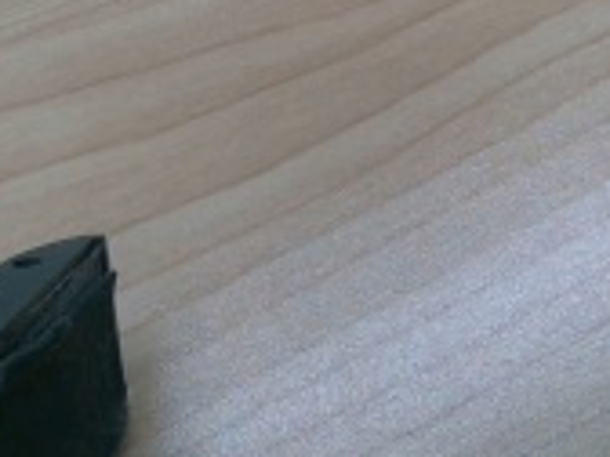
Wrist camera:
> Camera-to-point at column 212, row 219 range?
0.115 m
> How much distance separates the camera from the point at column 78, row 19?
0.136 m
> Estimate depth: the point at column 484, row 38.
0.129 m
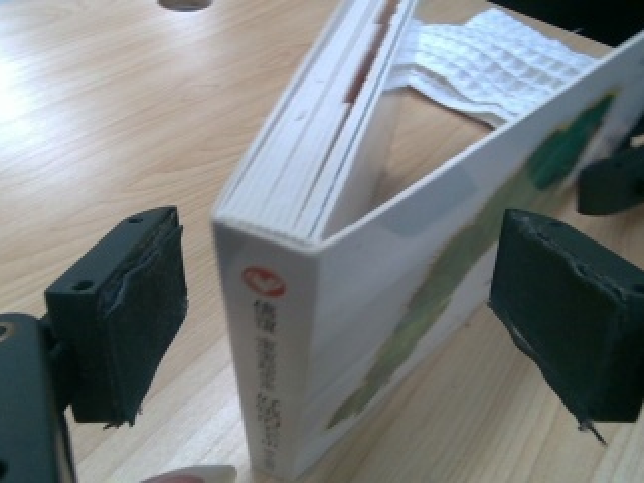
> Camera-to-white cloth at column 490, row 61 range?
0.328 m
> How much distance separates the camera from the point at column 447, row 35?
0.347 m
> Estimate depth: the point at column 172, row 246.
0.095 m
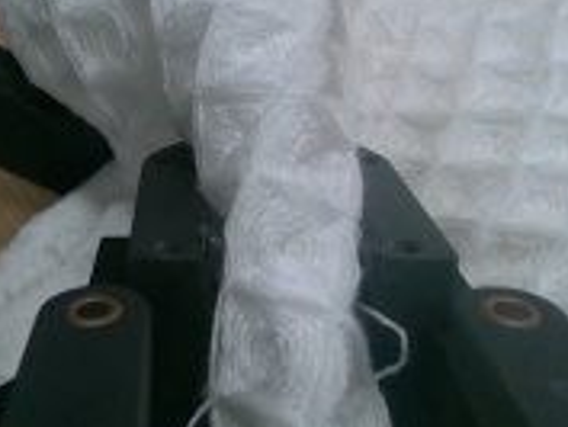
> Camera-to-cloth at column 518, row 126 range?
0.114 m
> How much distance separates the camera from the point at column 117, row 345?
0.063 m
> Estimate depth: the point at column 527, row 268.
0.103 m
